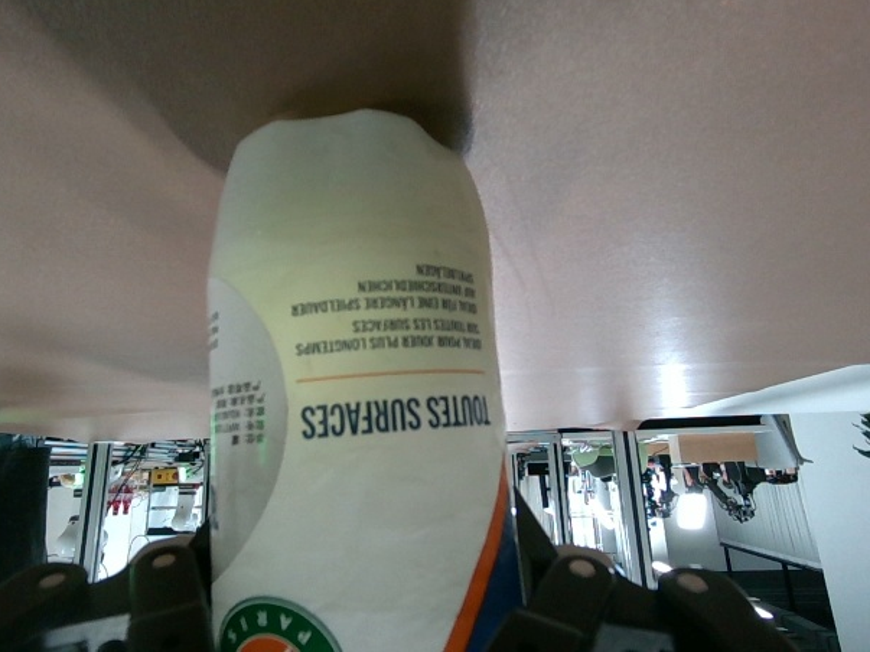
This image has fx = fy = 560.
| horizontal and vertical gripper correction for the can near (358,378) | Left 0.0 centimetres and up 5.4 centimetres |
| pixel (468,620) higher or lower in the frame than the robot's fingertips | Lower |
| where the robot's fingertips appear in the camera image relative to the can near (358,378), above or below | Below |
